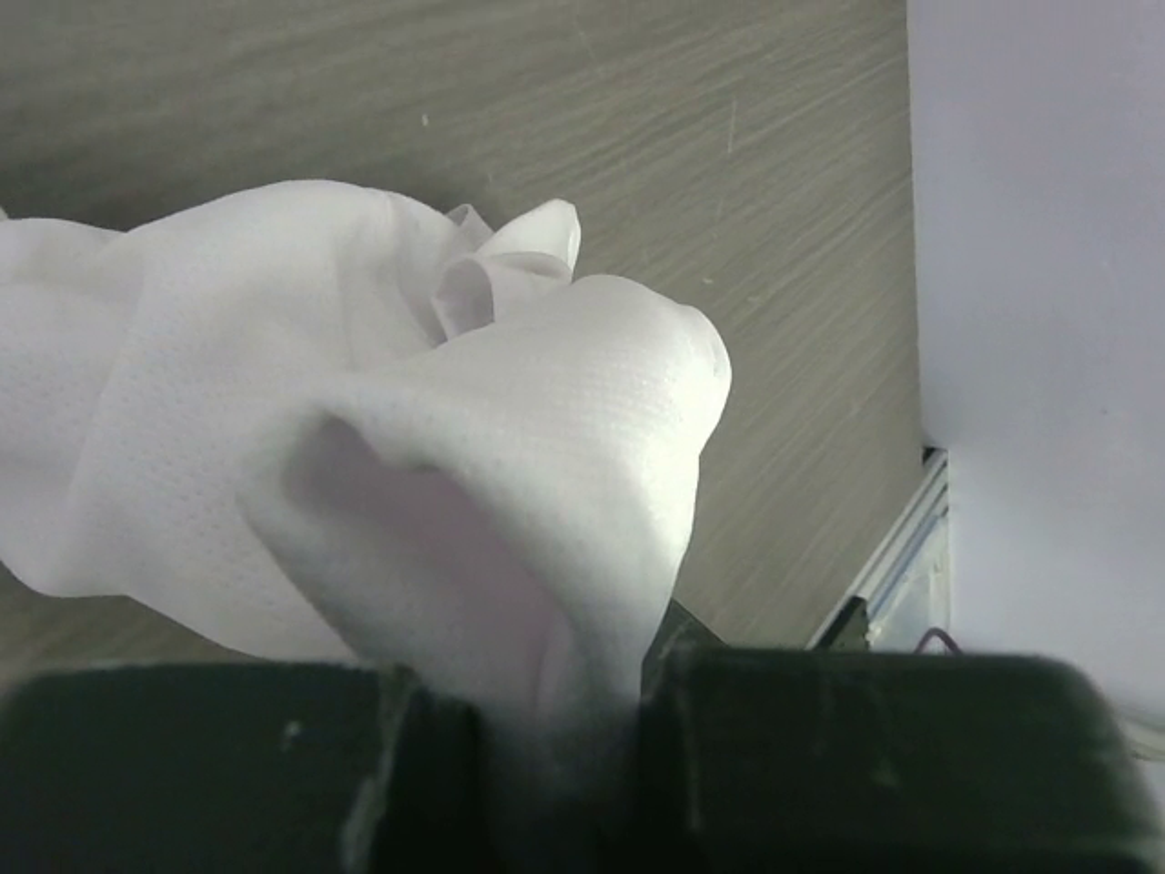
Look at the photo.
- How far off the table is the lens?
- The camera is 22.3 cm above the table.
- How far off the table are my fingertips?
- The tool tip's height over the table is 12.3 cm.
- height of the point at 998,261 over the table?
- Relative to the table, the height of the point at 998,261 is 5.2 cm.
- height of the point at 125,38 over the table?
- The point at 125,38 is 0.0 cm above the table.
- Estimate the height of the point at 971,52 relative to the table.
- Measured up from the table, the point at 971,52 is at 3.0 cm.
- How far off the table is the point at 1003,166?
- Measured up from the table, the point at 1003,166 is at 5.3 cm.
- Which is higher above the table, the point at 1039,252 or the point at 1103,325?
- The one that's higher is the point at 1103,325.
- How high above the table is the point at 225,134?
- Measured up from the table, the point at 225,134 is at 0.0 cm.
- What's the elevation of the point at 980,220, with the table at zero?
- The point at 980,220 is 3.9 cm above the table.
